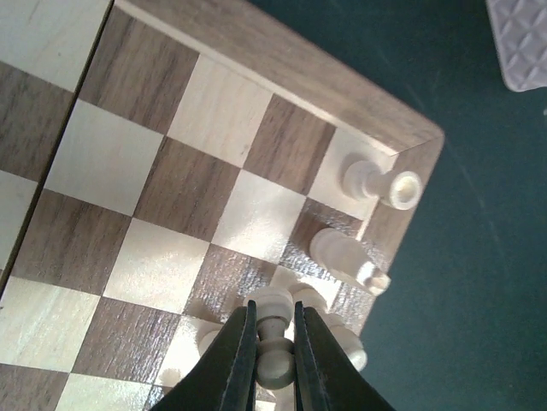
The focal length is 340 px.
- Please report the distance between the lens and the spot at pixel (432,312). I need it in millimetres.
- 207mm
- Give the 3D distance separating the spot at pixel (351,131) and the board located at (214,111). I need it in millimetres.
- 57mm
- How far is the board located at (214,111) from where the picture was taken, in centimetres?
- 11.9cm
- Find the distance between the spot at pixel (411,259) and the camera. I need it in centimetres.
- 19.3cm
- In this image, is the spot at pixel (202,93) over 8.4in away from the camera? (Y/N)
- N
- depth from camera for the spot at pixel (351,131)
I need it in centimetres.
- 13.9cm
